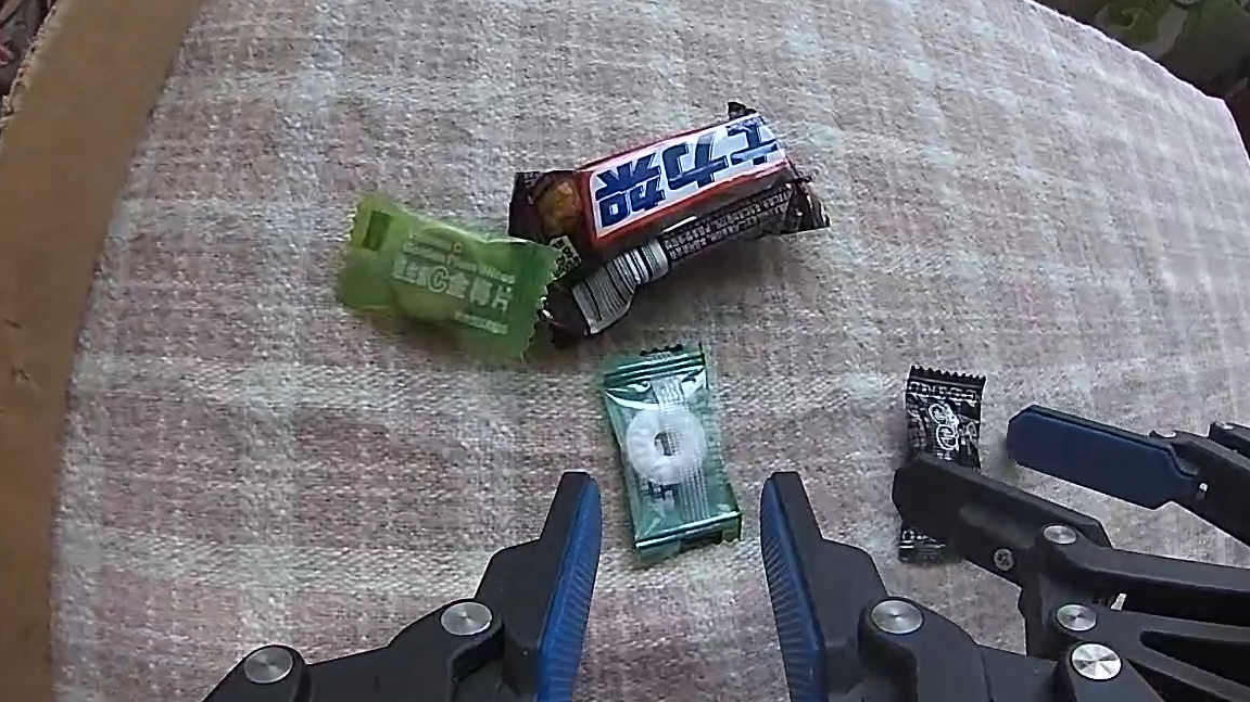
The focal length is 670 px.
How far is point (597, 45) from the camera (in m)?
0.179
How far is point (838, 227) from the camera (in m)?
0.187
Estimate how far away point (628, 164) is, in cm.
14.9
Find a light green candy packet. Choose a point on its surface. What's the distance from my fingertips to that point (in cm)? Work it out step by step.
Where the fingertips would meet: at (679, 497), depth ≈ 13.1 cm
Light green candy packet: at (407, 263), depth ≈ 13.6 cm
Ahead = object depth - fingertip depth = 13.6 - 13.1 = 0.5 cm
Right of the fingertips ≈ -5.8 cm
Down from the fingertips ≈ -4.8 cm
Straight-line distance = √(ahead² + right² + down²) = √(0.5² + (-5.8)² + (-4.8)²) = 7.5 cm
